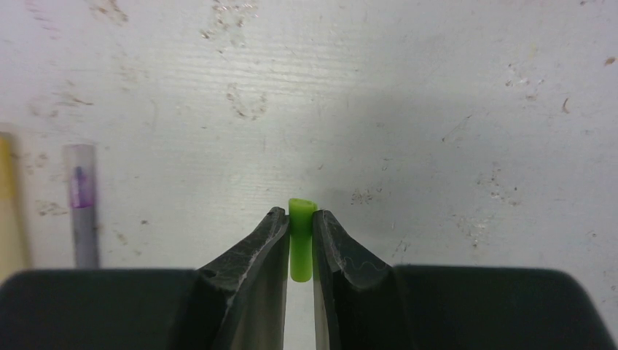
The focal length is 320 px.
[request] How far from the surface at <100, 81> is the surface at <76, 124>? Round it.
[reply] 3cm
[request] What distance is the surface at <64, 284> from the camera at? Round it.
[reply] 3cm
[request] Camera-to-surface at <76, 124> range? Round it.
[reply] 19cm
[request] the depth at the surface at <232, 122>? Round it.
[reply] 19cm
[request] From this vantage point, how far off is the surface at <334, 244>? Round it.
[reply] 10cm
